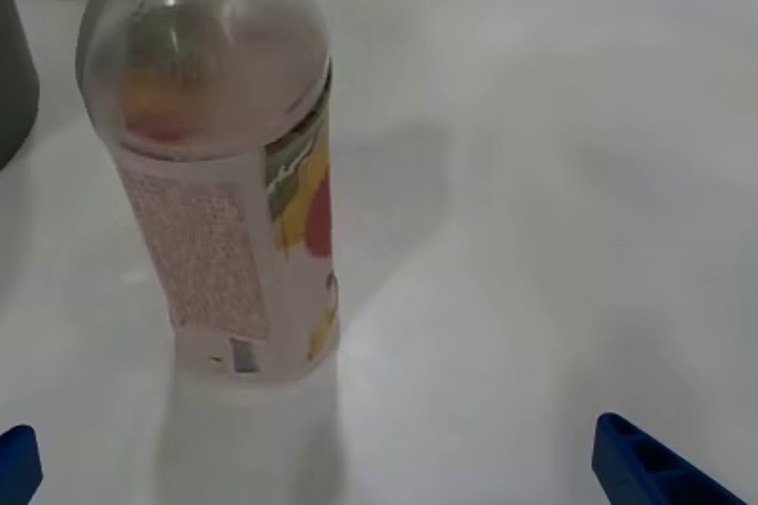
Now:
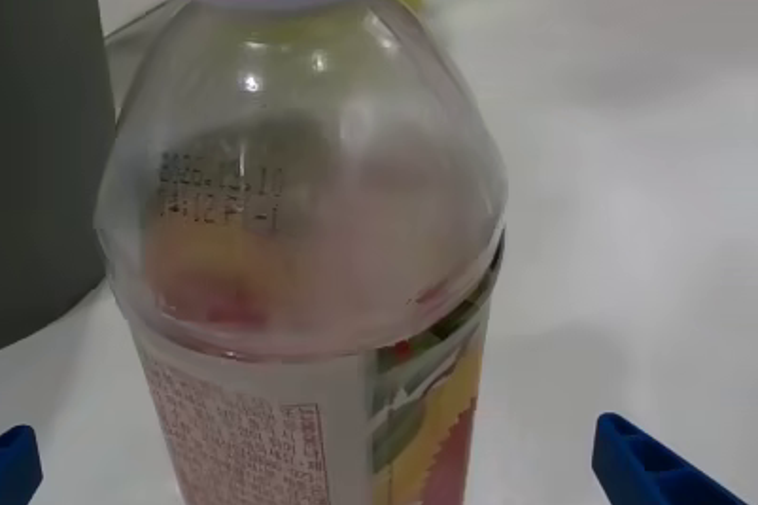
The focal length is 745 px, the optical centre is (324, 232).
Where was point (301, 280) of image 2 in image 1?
[218, 112]
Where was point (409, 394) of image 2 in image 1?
[286, 170]
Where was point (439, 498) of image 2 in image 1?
[315, 236]
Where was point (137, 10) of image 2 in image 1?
out of view
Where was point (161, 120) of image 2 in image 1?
[122, 29]
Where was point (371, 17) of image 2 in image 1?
out of view
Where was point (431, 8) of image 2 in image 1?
out of view
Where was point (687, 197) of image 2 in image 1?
[493, 6]
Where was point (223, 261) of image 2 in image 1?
[172, 107]
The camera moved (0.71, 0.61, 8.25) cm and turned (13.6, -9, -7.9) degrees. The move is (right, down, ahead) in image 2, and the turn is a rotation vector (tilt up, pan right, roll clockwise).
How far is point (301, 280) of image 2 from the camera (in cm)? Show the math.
Match in image 1: (218, 112)
Lens distortion: small
Corrected for the turn = (218, 112) rotated by (-13.6, 9, 7.9) degrees = (341, 285)
Parallax in x = 341 − 301 = 40 px
Pixels from centre = 341 − 324 = 17 px
Depth = (focal length × move right − pixels from centre × move ahead) ÷ parallax = (745 × 0.71 − 17 × 8.25) ÷ 40 = (528.95 − 140.25) ÷ 40 = 388.7 ÷ 40 = 9.7 cm
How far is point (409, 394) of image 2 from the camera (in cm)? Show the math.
Match in image 1: (286, 170)
Lens distortion: small
Corrected for the turn = (286, 170) rotated by (-13.6, 9, 7.9) degrees = (400, 351)
Parallax in y = 351 − 394 = -43 px
Pixels from centre = 351 − 232 = 119 px
Depth = (focal length × move down − pixels from centre × move ahead) ÷ parallax = (745 × 0.61 − 119 × 8.25) ÷ (-43) = (454.45 − 981.75) ÷ (-43) = -527.3 ÷ (-43) = 12.3 cm
